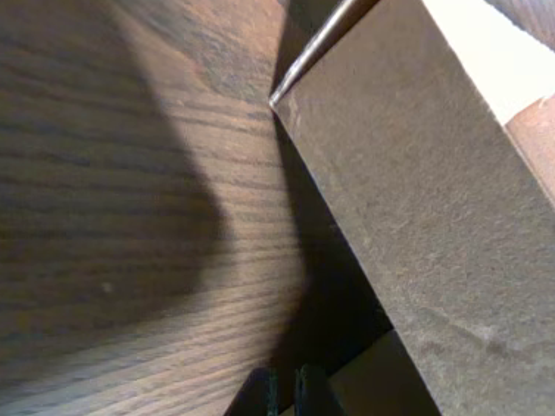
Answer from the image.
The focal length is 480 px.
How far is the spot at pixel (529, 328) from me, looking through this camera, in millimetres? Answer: 77
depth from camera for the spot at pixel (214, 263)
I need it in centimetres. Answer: 11.1
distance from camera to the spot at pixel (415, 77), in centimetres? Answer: 8.5
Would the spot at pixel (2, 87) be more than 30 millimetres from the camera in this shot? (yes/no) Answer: yes
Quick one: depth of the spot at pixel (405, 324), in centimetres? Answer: 9.1
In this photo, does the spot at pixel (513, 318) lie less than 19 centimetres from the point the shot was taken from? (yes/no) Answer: yes
